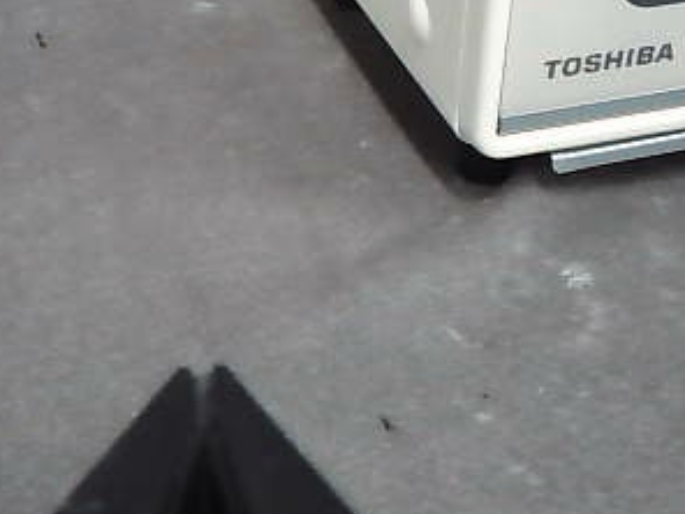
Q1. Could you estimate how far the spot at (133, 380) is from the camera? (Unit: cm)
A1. around 29.2 cm

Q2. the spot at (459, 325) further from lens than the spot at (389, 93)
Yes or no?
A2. no

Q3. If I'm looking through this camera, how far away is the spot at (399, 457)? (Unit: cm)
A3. around 27.7 cm

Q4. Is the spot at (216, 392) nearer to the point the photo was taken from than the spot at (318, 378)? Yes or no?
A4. yes

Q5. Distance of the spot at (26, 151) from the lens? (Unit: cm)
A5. around 38.0 cm

